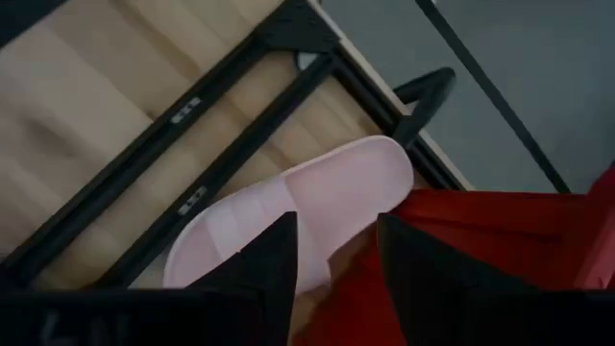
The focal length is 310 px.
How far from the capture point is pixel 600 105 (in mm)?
1869

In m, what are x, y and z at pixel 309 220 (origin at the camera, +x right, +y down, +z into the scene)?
(0.000, 0.041, 0.287)

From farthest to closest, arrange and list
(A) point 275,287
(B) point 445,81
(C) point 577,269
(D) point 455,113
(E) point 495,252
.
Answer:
1. (D) point 455,113
2. (B) point 445,81
3. (E) point 495,252
4. (C) point 577,269
5. (A) point 275,287

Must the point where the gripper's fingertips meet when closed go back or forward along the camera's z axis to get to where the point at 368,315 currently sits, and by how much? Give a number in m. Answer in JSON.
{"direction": "forward", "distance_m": 0.140}

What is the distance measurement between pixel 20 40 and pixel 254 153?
0.19 metres

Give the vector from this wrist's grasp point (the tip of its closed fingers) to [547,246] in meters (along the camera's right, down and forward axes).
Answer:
(0.125, 0.021, 0.065)

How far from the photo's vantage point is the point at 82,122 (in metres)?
0.24

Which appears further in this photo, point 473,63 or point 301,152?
point 473,63

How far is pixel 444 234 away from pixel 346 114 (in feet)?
0.48

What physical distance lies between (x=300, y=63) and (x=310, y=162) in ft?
0.31

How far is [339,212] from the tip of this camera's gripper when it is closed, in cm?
18.6

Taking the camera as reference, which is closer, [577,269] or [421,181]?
[577,269]

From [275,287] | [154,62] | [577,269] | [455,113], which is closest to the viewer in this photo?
[275,287]

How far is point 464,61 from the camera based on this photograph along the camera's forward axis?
1.55 meters

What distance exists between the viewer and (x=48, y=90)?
237mm

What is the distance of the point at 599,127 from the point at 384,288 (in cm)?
236.5

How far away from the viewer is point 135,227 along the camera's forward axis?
10.09 inches

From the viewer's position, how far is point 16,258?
0.22 m

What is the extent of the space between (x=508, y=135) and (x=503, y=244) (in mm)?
1721

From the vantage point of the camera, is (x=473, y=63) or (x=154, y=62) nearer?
(x=154, y=62)

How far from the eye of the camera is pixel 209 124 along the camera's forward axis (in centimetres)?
27.7

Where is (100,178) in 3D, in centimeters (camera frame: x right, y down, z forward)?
(-16.3, 0.2, 24.1)

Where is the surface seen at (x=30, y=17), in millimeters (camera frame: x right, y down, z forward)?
(-215, -122, 238)

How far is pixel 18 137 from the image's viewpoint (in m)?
0.23

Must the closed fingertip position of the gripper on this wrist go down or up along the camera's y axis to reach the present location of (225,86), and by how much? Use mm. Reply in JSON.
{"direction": "up", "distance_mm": 99}

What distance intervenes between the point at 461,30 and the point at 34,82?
1.76m

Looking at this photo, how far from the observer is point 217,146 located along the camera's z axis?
0.28 metres
